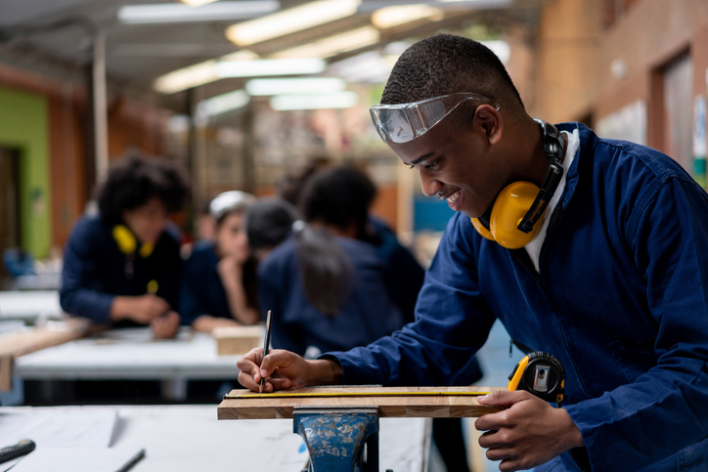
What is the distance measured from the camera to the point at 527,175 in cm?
116

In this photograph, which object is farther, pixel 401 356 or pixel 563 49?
pixel 563 49

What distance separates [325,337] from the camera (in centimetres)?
217

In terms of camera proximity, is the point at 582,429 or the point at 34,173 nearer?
the point at 582,429

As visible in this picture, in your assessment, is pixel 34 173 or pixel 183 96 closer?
pixel 34 173

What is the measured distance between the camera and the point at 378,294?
7.45ft

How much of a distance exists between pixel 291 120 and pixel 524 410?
32.8ft

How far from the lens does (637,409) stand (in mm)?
922

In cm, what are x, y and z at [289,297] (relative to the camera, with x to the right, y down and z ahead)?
(-23, 22, 223)

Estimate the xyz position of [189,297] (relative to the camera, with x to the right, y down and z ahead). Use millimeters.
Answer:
(-830, 310, 3100)

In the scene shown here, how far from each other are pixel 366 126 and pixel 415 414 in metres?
9.75

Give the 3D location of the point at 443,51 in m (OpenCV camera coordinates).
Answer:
(0.16, -0.33, 1.10)

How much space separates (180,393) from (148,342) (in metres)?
0.62

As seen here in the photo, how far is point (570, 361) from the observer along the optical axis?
45.8 inches

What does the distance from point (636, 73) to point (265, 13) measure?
2882 millimetres

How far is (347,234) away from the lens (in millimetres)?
2475

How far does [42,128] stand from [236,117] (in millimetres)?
3372

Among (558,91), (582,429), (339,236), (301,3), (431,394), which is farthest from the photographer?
(558,91)

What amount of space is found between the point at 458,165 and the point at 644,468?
0.65 m

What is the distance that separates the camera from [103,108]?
5.95 metres

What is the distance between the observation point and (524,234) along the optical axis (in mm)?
1118

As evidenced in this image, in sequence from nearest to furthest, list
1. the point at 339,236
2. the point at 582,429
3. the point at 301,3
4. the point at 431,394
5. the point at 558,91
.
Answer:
the point at 582,429 → the point at 431,394 → the point at 339,236 → the point at 301,3 → the point at 558,91

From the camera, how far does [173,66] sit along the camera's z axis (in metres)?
7.80
